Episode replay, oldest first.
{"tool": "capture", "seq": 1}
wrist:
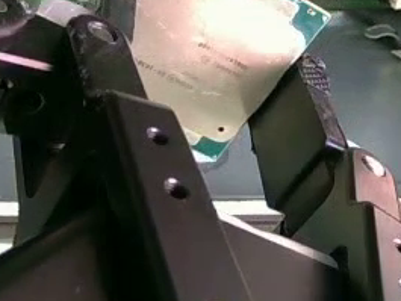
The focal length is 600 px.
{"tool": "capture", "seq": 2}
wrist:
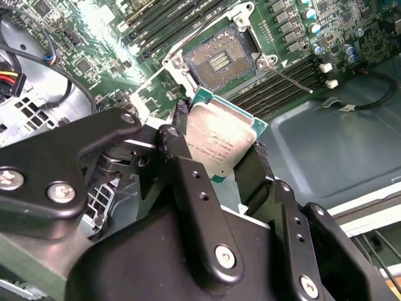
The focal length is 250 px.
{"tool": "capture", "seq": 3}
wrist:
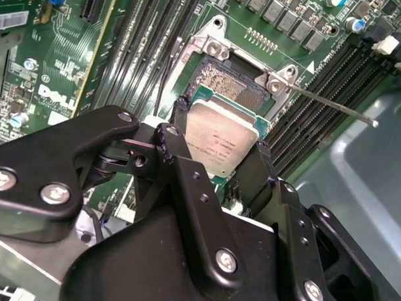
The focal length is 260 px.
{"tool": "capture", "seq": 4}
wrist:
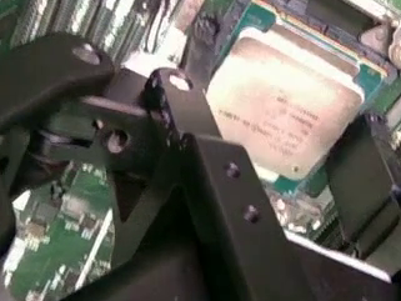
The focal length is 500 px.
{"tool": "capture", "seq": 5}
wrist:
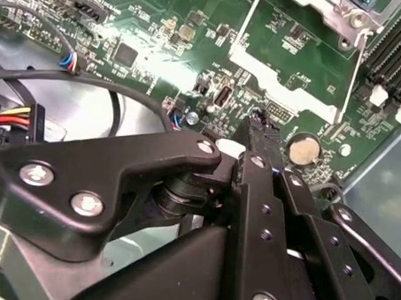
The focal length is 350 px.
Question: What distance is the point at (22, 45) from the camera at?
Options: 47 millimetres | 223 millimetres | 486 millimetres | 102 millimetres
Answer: 223 millimetres

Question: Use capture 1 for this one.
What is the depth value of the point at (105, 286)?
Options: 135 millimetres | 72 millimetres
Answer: 72 millimetres

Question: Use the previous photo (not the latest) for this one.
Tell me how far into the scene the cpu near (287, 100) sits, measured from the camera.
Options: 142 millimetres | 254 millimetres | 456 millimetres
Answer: 142 millimetres

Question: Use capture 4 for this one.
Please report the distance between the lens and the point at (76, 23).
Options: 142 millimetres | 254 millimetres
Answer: 142 millimetres

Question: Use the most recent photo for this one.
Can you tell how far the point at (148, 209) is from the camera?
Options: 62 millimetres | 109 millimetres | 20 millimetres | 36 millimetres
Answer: 109 millimetres

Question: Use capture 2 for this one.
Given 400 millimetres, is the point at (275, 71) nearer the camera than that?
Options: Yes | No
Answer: Yes

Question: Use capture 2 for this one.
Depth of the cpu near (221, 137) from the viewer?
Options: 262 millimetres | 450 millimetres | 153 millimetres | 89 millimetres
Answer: 153 millimetres

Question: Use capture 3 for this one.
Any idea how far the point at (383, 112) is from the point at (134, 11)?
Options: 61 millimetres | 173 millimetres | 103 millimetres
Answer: 173 millimetres

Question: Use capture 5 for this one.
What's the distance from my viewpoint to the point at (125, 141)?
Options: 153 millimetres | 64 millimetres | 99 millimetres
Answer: 99 millimetres

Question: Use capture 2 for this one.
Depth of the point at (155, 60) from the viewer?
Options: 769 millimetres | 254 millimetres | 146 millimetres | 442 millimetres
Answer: 254 millimetres

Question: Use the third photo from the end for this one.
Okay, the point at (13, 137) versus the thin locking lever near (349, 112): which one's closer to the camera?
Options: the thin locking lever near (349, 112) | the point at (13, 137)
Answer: the thin locking lever near (349, 112)

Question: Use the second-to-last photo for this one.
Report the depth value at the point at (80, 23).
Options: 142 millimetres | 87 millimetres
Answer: 142 millimetres

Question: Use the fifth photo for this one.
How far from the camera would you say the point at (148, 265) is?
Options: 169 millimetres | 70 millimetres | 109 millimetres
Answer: 70 millimetres

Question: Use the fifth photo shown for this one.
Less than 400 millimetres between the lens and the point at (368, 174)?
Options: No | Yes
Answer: Yes

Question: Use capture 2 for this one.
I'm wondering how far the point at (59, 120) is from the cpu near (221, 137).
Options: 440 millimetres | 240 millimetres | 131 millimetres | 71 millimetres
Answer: 240 millimetres

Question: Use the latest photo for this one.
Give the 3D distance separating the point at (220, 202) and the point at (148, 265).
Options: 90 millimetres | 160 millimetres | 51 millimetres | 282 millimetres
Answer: 51 millimetres

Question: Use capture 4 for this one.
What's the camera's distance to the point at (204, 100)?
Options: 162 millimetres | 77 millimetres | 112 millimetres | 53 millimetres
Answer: 112 millimetres

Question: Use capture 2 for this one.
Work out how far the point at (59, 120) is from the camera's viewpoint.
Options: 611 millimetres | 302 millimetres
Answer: 302 millimetres

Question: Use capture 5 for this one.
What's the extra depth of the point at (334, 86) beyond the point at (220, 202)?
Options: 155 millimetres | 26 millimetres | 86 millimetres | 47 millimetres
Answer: 86 millimetres

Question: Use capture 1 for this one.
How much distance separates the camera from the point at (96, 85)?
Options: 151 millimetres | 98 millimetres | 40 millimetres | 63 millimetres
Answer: 98 millimetres

